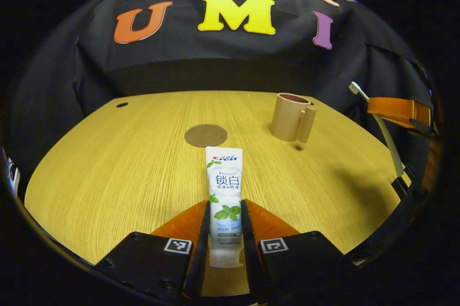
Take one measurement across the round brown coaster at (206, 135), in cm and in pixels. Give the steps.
Real size ≈ 9.4 cm
Edges: (184, 135), (227, 135)
Size in pixels = 227 − 184 = 43 px
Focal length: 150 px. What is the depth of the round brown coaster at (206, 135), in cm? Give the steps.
Distance = focal length × real size ÷ size in pixels = 150 × 9.4 ÷ 43 = 32.8 cm
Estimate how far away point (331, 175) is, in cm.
23.0
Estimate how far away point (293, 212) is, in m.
0.168
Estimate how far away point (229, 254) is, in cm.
9.4
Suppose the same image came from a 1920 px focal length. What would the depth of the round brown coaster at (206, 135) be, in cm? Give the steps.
Distance = focal length × real size ÷ size in pixels = 1920 × 9.4 ÷ 43 = 419.7 cm
